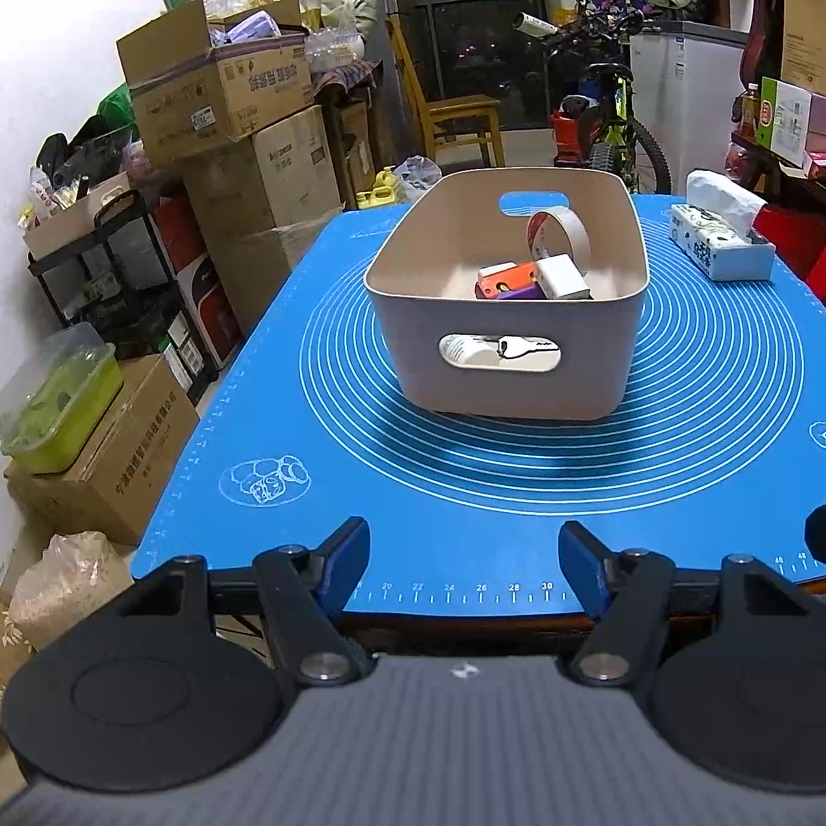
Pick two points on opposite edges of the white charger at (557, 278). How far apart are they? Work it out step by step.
Actual span ≈ 4.3 cm
Endpoints: (537, 282), (582, 275)
Span in pixels = √((582 − 537)² + (282 − 275)²) = 46 px
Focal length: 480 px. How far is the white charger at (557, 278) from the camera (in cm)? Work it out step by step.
Depth = focal length × actual span ÷ span in pixels = 480 × 4.3 ÷ 46 = 44.9 cm
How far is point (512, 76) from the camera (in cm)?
271.5
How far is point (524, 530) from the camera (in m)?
0.304
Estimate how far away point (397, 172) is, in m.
1.932
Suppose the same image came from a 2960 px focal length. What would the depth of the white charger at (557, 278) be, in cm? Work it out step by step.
Depth = focal length × actual span ÷ span in pixels = 2960 × 4.3 ÷ 46 = 276.7 cm
